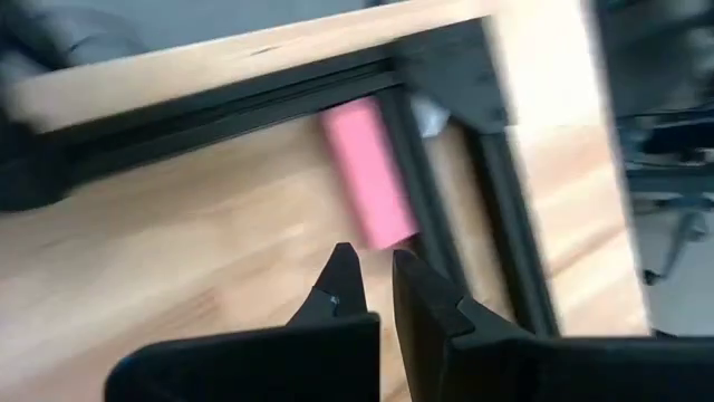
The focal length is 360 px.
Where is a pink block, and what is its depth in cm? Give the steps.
Pixel: (358, 140)
Opposite edges: (346, 182), (394, 166)
Span in the image = √((394 − 346)² + (182 − 166)²) = 51 px
Actual span ≈ 2.7 cm
Depth = focal length × actual span / span in the image = 360 × 2.7 / 51 = 19.1 cm
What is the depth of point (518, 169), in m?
0.21
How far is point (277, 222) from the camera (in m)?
0.18
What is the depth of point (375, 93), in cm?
17.7
